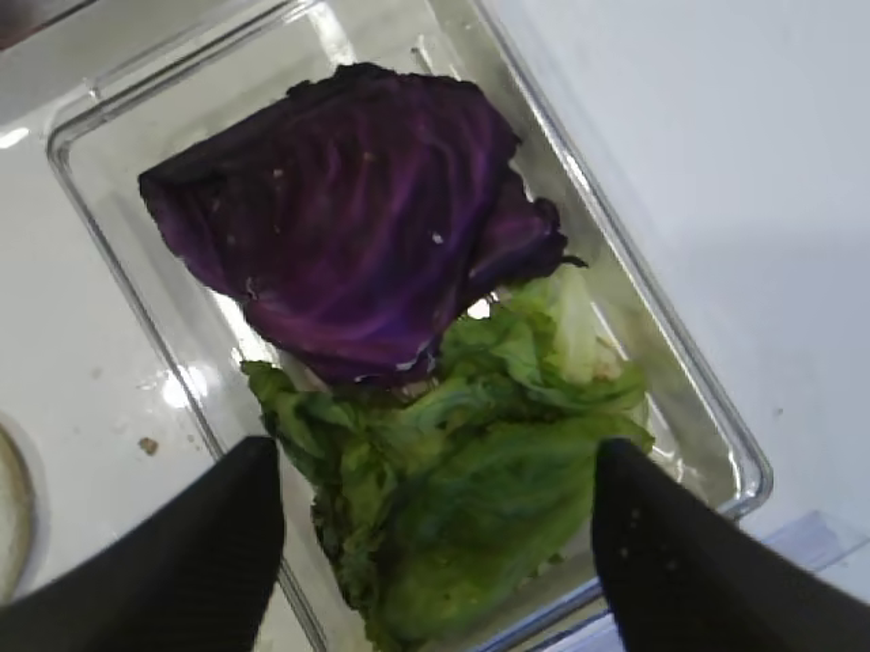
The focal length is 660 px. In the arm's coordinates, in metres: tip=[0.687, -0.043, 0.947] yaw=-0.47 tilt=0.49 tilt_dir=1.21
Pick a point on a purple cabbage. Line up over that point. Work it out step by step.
Purple cabbage: pixel (358, 211)
Going straight down, the gripper lands at: (450, 444)
Gap right in the picture ≈ -0.027 m
Gap up in the picture ≈ 0.069 m
Picture right, in the arm's axes = (cos(yaw), sin(yaw)) = (cos(-0.47), sin(-0.47)) = (0.892, -0.453)
Picture up, in the arm's axes = (-sin(yaw), cos(yaw)) = (0.453, 0.892)
Move = gap right × picture right + gap up × picture up = -0.027 × (0.892, -0.453) + 0.069 × (0.453, 0.892) = (0.007, 0.074) m
Target = tip + move = (0.687, -0.043) + (0.007, 0.074) = (0.694, 0.031) m
Length of the move = √(0.007² + 0.074²) = 0.074 m
Lined up before moving (within 0.02 m)? 0.074 ≥ 0.02, so no
